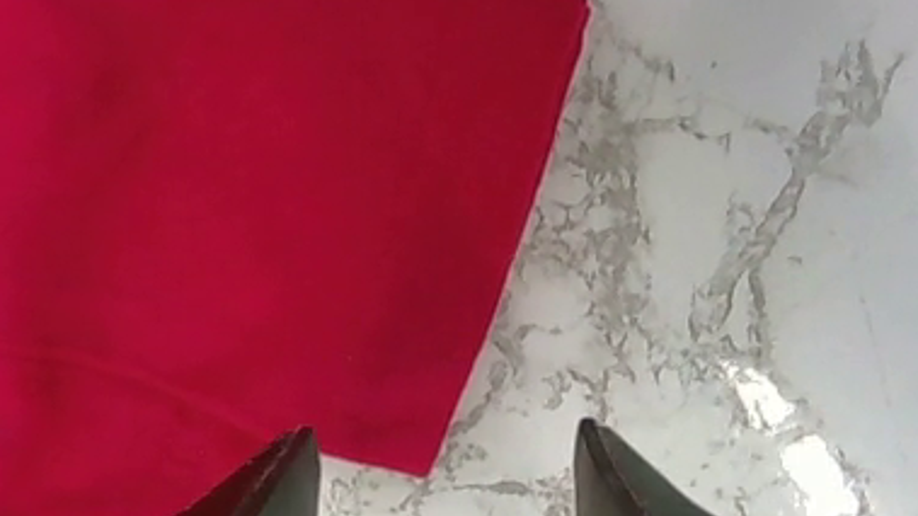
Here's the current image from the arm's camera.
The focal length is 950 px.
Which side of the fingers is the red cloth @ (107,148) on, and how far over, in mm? 59 millimeters to the left.
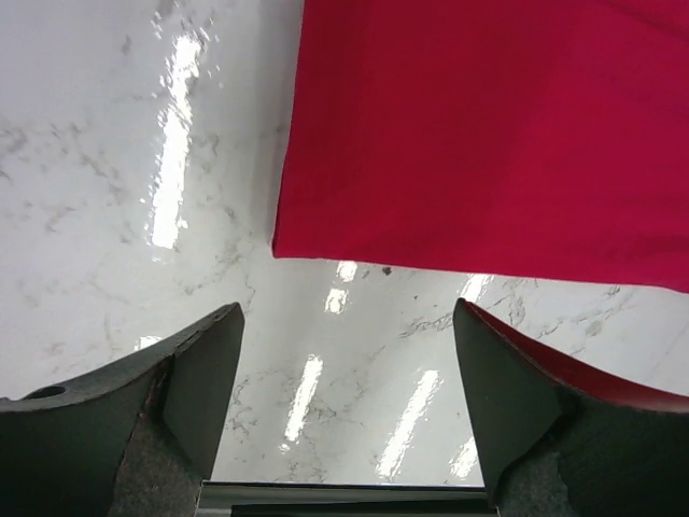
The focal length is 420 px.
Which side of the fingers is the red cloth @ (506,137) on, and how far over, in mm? 79 millimeters to the right.
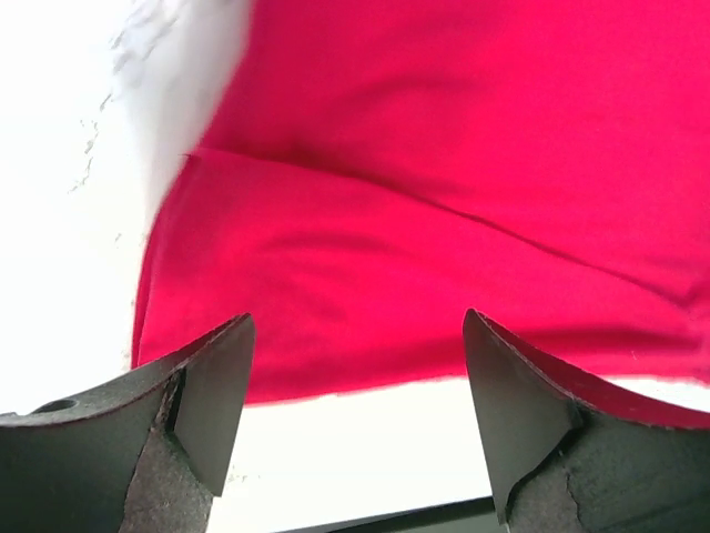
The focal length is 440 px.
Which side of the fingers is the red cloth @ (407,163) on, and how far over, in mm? 22 millimeters to the right.
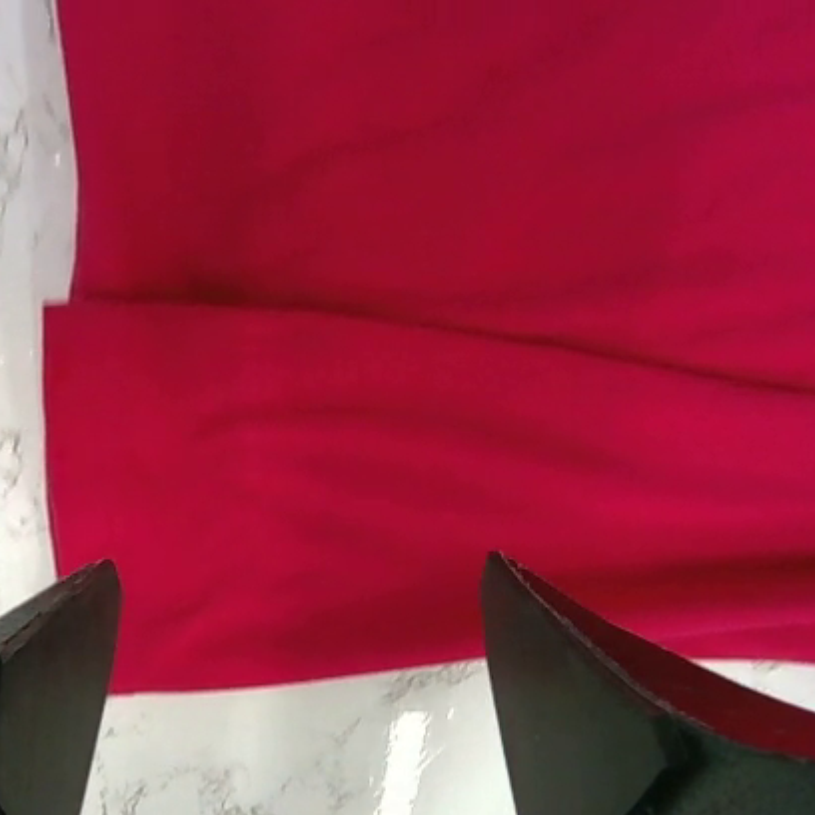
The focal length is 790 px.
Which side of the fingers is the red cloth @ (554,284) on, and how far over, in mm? 72 millimeters to the right.
